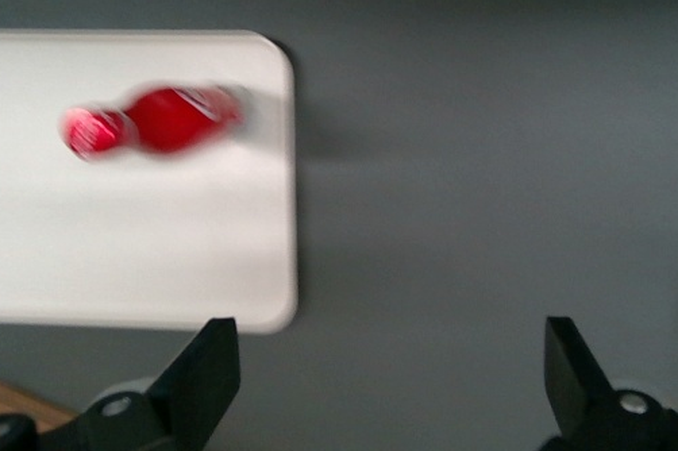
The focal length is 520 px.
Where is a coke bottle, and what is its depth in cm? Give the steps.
Location: (166, 120)
Endpoints: (151, 90), (154, 153)
Apparent size = sqrt((154 - 151)**2 + (153 - 90)**2) = 63 px
Physical size ~ 4.4 cm
Distance = focal length * physical size / apparent size = 520 * 4.4 / 63 = 36.3 cm
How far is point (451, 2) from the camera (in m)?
0.456
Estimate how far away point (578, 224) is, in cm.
47.5
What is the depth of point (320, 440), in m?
0.500
